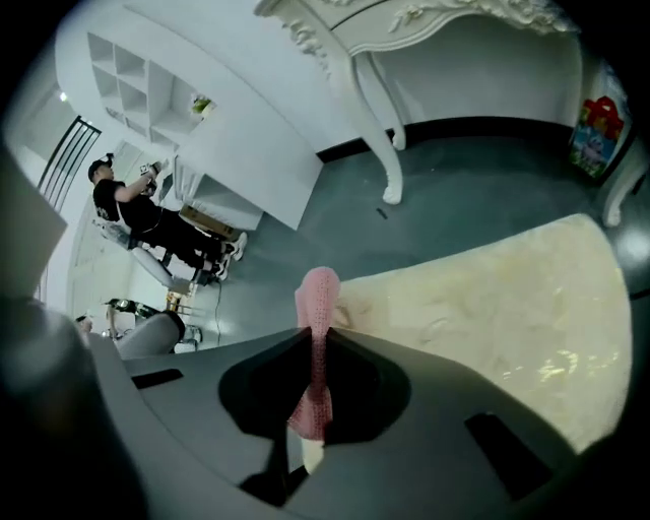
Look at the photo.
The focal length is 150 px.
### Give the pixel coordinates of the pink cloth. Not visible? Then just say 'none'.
column 320, row 295

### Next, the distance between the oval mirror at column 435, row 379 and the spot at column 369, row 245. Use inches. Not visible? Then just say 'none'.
none

